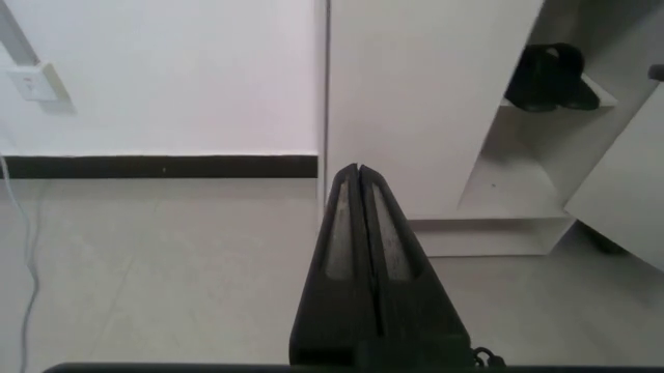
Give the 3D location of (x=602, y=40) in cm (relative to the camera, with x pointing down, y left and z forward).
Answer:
(-28.0, -51.4, 62.3)

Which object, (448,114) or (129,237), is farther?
(129,237)

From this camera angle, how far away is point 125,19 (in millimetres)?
677

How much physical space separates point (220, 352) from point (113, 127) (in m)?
0.601

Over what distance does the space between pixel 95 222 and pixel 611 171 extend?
112.4cm

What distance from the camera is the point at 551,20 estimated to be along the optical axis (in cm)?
70.7

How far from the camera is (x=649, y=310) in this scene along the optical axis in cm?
74.6

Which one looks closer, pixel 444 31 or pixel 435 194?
pixel 444 31

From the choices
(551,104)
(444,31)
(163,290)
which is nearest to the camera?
(444,31)

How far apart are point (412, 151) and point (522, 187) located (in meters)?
0.358

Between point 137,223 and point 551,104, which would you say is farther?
point 137,223

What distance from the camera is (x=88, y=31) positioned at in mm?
688

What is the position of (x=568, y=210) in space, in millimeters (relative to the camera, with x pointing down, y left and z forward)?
(43, -507, 706)

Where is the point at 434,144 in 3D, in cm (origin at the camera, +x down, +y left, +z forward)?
(-7.7, -17.6, 56.4)

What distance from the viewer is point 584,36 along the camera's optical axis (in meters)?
0.664

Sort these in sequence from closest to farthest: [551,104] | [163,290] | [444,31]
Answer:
1. [444,31]
2. [551,104]
3. [163,290]

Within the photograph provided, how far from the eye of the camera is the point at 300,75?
0.768 meters

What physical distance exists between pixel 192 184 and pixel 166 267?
251 millimetres

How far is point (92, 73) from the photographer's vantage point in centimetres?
74.4

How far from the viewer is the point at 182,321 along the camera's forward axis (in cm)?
68.7

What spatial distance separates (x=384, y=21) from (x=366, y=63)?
0.188 feet

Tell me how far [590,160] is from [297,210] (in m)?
0.649

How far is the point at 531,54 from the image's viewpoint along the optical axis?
648mm
